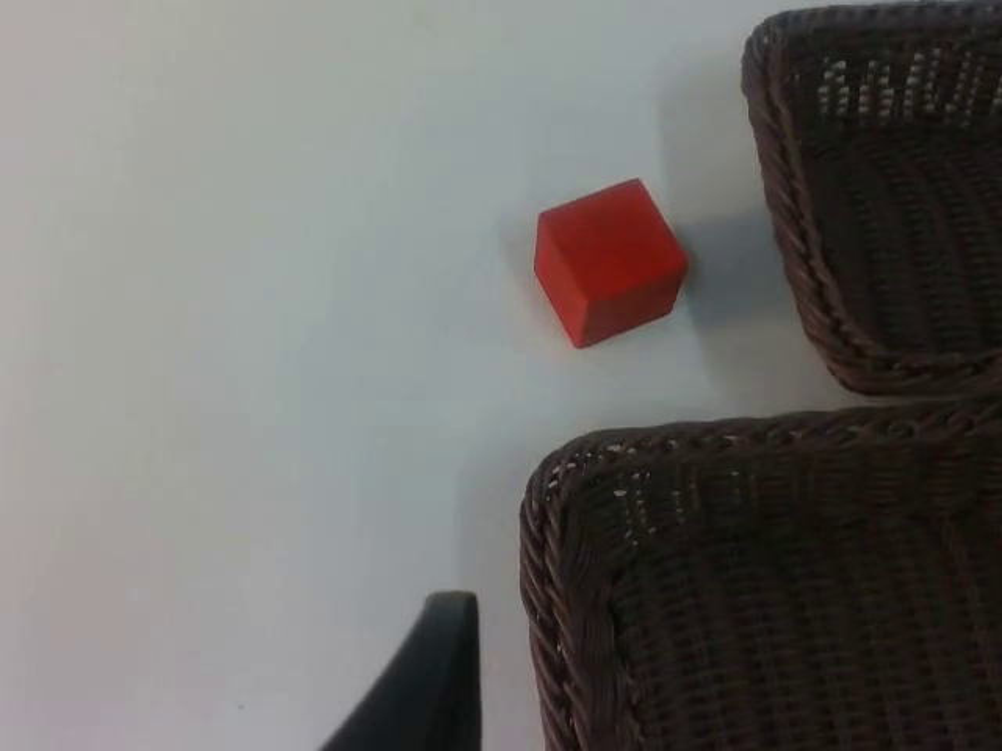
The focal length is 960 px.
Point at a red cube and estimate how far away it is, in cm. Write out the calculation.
Location: (608, 258)
Edges: (542, 288), (675, 235)
Apparent span = sqrt((675 - 542)^2 + (288 - 235)^2) = 143 px
Actual span: about 6.6 cm
Depth = focal length * actual span / apparent span = 960 * 6.6 / 143 = 44.3 cm
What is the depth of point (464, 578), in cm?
39.7
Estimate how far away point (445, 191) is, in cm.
47.7
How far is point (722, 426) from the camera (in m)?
0.36
